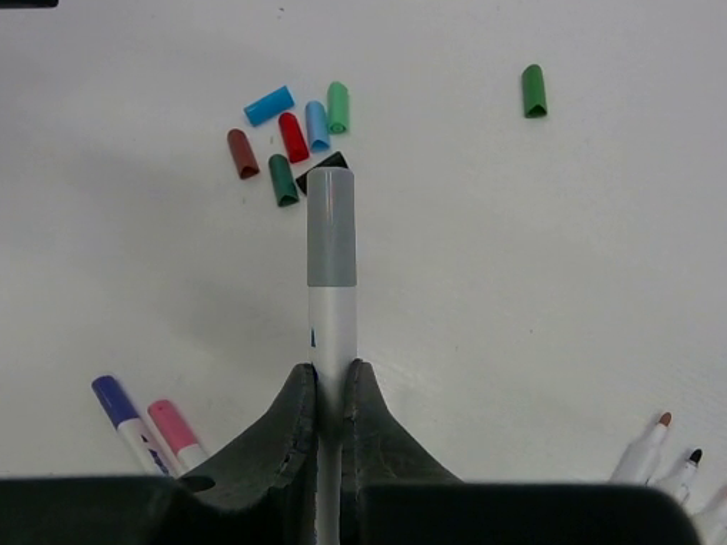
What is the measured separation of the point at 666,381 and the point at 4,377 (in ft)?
1.138

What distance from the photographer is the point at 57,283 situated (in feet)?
1.076

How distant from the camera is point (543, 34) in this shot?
355mm

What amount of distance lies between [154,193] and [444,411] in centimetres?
21.6

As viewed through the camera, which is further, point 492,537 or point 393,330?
point 393,330

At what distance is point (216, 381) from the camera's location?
292 millimetres

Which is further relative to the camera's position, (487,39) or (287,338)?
(487,39)

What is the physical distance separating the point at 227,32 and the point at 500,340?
276mm

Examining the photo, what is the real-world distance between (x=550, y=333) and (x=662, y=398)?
0.058 meters

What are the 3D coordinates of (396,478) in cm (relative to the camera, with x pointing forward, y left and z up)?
(7.5, -0.4, -2.8)

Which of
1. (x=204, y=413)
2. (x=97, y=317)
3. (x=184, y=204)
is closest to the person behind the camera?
(x=204, y=413)

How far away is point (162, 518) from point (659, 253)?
30.6cm

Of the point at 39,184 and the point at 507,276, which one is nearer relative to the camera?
the point at 507,276

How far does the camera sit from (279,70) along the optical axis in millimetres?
371

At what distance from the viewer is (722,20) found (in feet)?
1.126

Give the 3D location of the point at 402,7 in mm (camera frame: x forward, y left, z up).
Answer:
(379, -25, 173)

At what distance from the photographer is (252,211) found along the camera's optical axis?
33.1cm

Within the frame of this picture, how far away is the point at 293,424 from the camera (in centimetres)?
9.9

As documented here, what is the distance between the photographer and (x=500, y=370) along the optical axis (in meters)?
0.276

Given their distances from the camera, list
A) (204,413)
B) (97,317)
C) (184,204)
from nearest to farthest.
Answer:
(204,413) → (97,317) → (184,204)

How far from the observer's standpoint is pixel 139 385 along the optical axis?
0.971 ft

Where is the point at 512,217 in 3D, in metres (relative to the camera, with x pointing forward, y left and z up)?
(0.309, -0.080, 0.029)

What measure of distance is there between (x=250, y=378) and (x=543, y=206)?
0.182 meters
